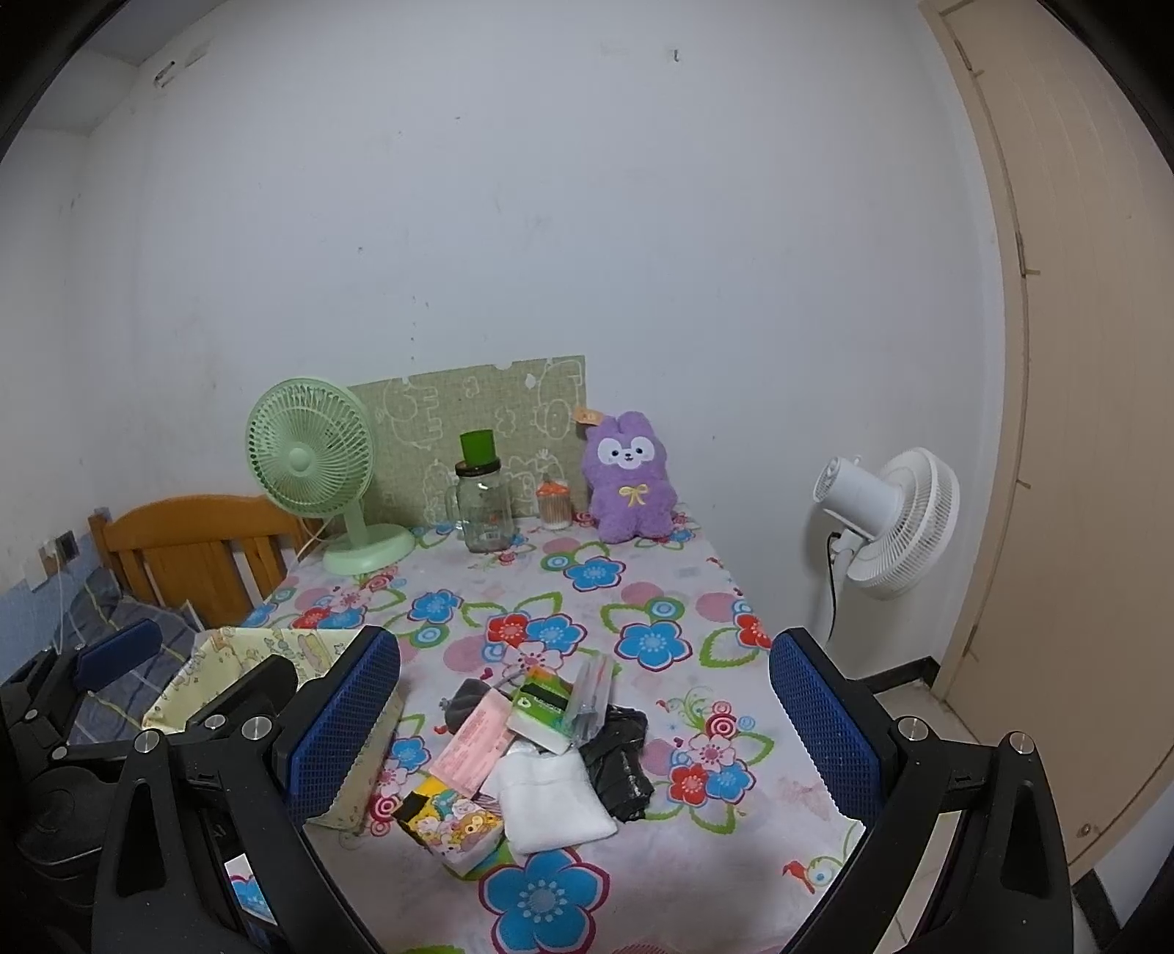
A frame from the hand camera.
Which would leave more of the scene visible when the robot holds it up to its camera, the soft white cloth seen at 548,800 or the fuzzy purple plush rabbit? Answer: the soft white cloth
If a report wrongly lists one of the fuzzy purple plush rabbit or the soft white cloth seen at 548,800 as the smaller, which one does it list? Answer: the fuzzy purple plush rabbit
Switching sharp focus from the pink packet seen at 478,743 to the fuzzy purple plush rabbit, should the focus distance move farther or nearer? Answer: farther
